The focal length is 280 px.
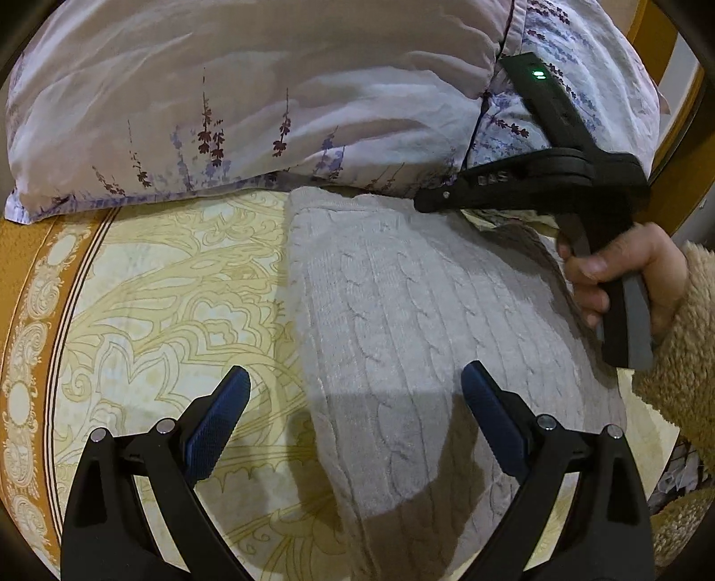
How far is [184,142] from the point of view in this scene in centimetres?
13.8

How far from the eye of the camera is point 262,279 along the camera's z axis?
16.8cm

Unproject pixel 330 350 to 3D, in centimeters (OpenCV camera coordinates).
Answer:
(-1.1, 2.7, 12.1)

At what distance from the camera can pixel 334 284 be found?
0.139 metres

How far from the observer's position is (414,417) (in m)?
0.109

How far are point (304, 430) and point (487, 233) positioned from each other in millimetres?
184

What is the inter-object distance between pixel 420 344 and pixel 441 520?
3.41 inches

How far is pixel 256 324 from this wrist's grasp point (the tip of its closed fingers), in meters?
0.062

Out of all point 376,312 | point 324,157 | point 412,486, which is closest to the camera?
point 412,486

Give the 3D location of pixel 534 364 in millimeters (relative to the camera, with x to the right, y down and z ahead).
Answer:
(105, 43, 133)

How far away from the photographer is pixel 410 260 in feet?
0.515

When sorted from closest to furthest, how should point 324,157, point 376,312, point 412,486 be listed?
point 412,486 → point 376,312 → point 324,157

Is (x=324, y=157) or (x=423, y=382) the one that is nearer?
(x=423, y=382)

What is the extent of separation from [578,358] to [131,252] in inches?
13.21

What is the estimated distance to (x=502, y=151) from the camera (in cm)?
20.5

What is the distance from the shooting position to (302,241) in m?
0.159

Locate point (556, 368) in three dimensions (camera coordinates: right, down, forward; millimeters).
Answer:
(126, 50, 135)

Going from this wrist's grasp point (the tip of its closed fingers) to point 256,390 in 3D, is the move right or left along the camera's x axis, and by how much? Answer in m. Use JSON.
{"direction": "left", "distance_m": 0.052}

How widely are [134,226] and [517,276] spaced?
29.6cm

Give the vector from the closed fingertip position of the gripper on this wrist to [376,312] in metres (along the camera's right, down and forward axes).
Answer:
(0.010, -0.024, 0.002)

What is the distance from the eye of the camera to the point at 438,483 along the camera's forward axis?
9.4cm

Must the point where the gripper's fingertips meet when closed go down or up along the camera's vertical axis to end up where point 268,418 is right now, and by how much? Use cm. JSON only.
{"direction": "down", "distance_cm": 3.2}

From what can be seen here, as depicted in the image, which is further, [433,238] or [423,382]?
[433,238]

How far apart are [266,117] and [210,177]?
61mm

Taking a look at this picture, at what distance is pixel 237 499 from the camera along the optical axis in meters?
0.097

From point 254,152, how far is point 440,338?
0.574ft

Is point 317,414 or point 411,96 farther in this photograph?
point 411,96
